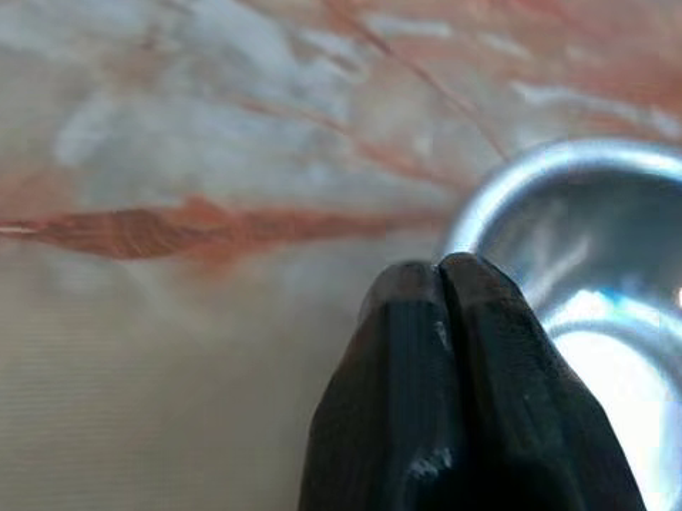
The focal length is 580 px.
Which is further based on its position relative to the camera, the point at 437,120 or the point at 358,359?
the point at 437,120

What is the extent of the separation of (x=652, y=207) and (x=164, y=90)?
0.492ft

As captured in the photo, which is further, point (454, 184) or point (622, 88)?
point (622, 88)

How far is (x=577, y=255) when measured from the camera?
0.515 feet

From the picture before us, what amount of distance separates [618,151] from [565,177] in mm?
16

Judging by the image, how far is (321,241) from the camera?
16.4 centimetres

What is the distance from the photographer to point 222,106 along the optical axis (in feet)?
0.611

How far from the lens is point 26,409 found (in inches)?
5.09

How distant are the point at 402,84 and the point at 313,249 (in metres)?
0.080

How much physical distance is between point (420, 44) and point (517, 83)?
1.60 inches

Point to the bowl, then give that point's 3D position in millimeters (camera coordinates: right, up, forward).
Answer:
(669,370), at (96, -34, 159)

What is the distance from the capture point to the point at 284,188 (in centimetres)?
17.2

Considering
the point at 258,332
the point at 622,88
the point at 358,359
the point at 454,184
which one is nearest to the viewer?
the point at 358,359

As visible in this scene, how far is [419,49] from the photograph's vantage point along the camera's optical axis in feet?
0.717

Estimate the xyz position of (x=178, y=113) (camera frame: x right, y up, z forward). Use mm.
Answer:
(-50, 44, 182)

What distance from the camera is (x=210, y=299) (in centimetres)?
15.0

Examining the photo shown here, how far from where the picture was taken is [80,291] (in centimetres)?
14.6

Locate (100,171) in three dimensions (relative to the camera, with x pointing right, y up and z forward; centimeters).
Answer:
(-6.7, 2.4, 16.6)
